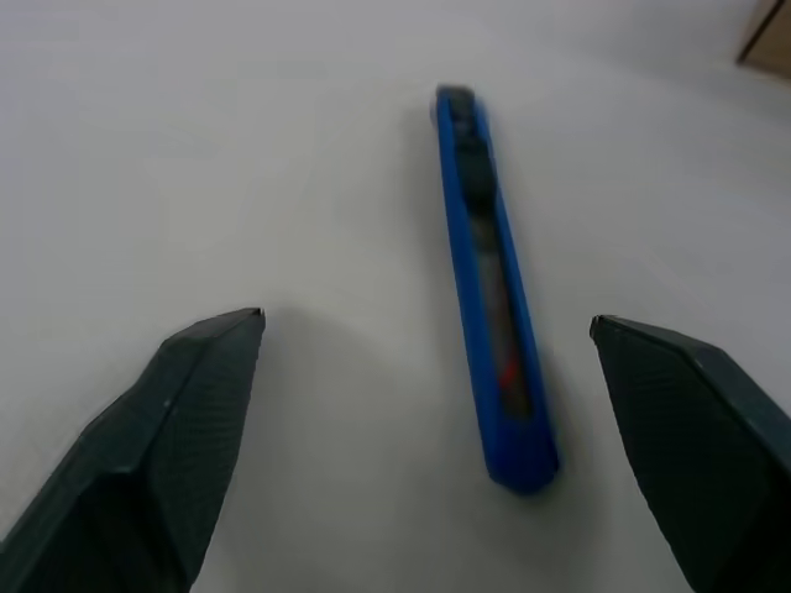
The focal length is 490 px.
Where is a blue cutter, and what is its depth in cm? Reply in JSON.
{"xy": [520, 451], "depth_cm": 9.7}
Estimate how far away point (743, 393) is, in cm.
6.3
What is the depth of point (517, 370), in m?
0.105
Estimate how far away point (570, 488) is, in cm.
9.7
